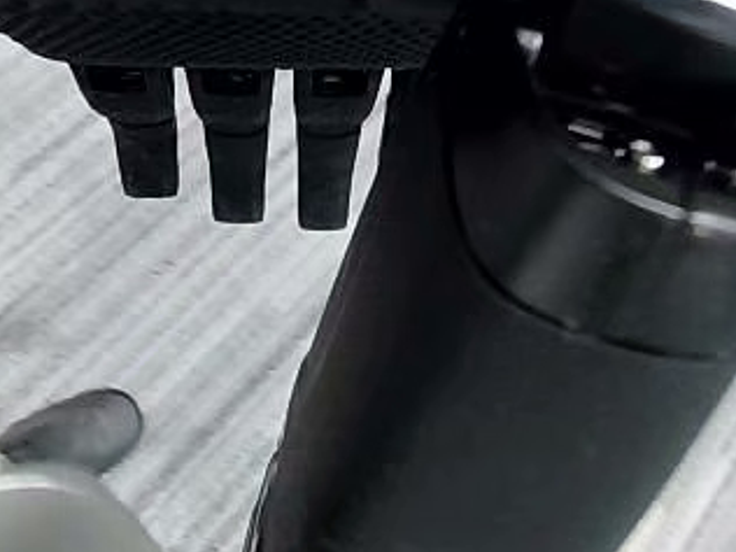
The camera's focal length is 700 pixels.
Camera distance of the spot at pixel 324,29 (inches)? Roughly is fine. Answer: 3
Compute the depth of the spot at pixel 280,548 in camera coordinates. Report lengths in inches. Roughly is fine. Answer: 3
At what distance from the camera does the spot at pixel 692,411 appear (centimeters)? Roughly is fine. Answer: 6
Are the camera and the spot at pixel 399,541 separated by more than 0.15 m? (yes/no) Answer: no
